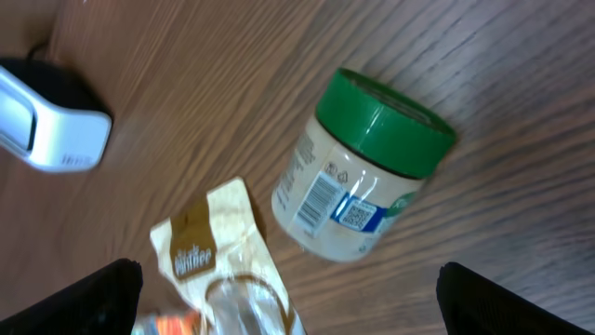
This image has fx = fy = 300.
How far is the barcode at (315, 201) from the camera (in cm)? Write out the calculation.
Actual size ≈ 1.4 cm
Edges: (306, 195), (330, 211)
Size in the image = √((330 − 306)² + (211 − 195)²) = 29 px
Depth = focal length × actual size ÷ size in the image = 300 × 1.4 ÷ 29 = 14.5 cm
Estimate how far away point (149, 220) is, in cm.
34.6
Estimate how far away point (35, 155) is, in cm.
32.7
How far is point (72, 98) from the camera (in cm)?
32.5
